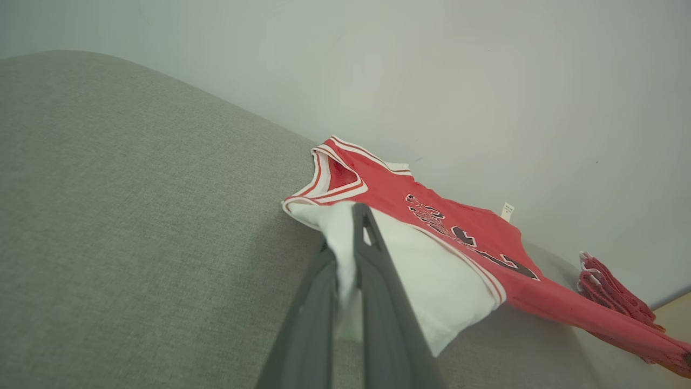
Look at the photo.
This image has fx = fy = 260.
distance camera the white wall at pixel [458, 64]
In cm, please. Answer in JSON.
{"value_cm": 48.6}
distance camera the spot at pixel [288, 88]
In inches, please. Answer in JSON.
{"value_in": 19.9}
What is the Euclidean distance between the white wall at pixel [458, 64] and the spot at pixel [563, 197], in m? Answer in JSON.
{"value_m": 0.472}
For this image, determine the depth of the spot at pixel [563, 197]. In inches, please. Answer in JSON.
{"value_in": 26.4}
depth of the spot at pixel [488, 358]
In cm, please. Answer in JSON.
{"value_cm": 24.2}
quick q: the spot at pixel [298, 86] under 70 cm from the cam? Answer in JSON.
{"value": true}
